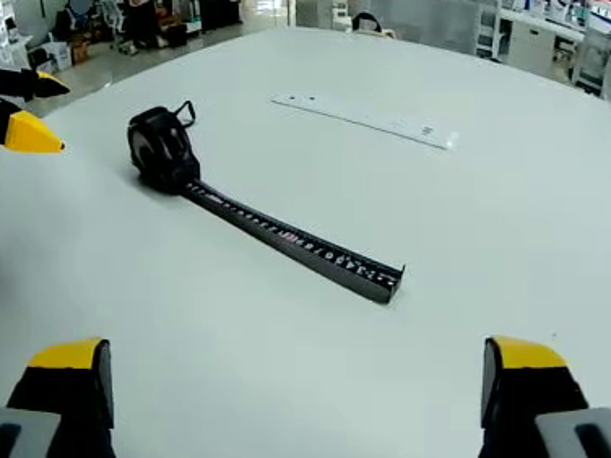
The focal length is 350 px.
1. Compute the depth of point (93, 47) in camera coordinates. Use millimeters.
Approximately 4193 mm.
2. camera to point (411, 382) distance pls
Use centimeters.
I'd say 20.9 cm.
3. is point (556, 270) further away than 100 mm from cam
yes
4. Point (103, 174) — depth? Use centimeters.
Point (103, 174) sits about 39.4 cm away.
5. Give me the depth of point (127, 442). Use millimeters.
It's roughly 171 mm from the lens.
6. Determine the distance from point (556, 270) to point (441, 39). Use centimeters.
Straight line: 91.5 cm.
